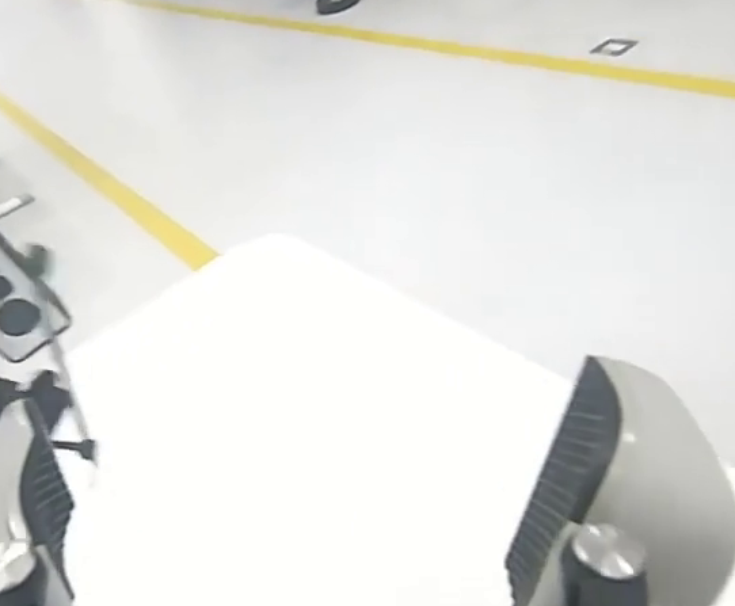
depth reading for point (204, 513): 0.414 m
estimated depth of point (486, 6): 3.076 m
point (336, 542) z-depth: 0.382 m
